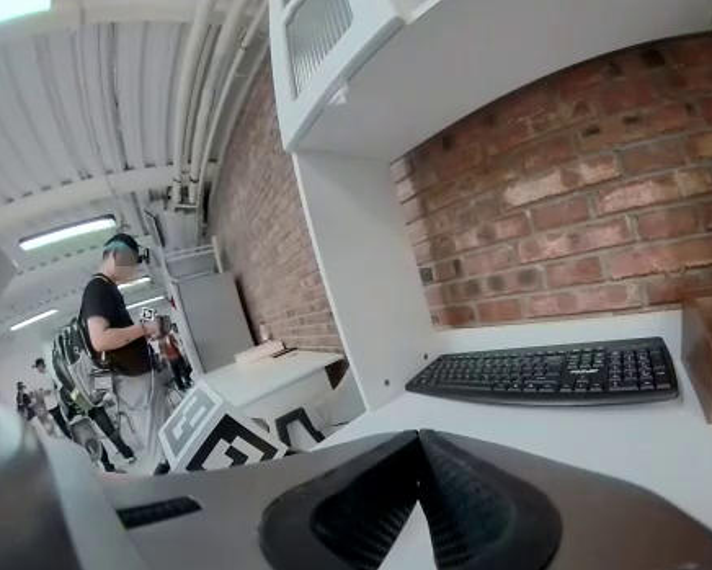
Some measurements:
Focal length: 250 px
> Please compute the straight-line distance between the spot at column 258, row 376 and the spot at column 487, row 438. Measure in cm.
115.1
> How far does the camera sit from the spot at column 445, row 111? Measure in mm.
393
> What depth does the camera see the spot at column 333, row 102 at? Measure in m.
0.326
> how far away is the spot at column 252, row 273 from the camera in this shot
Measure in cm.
200.8
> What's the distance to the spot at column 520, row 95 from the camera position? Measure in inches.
14.2
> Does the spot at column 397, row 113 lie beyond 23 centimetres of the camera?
Yes
